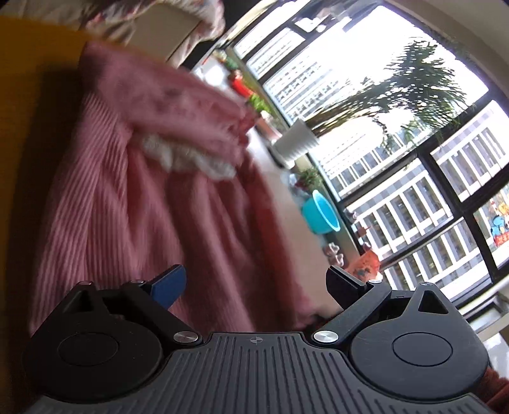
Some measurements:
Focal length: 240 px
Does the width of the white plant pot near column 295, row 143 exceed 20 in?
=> No
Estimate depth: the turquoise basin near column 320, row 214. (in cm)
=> 176.9 cm, roughly.
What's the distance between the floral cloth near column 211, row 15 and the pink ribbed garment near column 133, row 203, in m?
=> ~0.860 m
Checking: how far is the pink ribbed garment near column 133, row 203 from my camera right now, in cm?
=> Maybe 15.7 cm.
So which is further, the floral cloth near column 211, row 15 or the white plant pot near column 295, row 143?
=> The farther one is the white plant pot.
